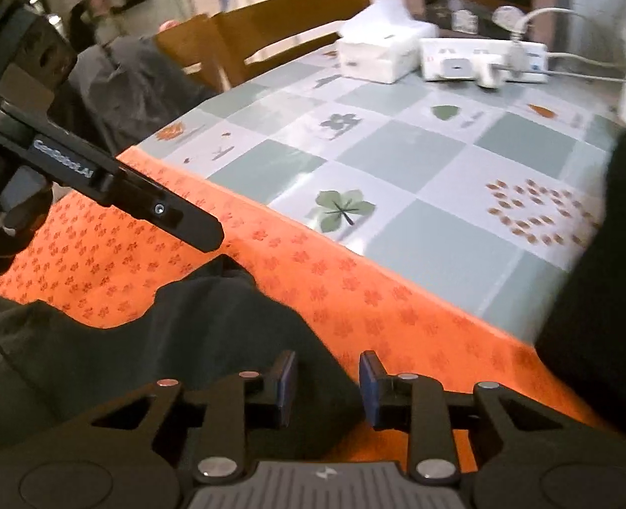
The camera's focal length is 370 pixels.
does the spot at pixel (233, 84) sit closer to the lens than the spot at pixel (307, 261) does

No

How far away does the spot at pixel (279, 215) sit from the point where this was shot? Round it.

Approx. 31 cm

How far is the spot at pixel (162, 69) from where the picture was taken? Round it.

Approx. 64 cm

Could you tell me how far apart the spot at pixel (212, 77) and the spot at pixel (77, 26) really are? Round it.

Approx. 449 cm

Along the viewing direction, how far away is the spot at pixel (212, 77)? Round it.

Approx. 68 cm

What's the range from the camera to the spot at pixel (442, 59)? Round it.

Approx. 40 cm

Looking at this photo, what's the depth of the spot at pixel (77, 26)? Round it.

Approx. 324 cm

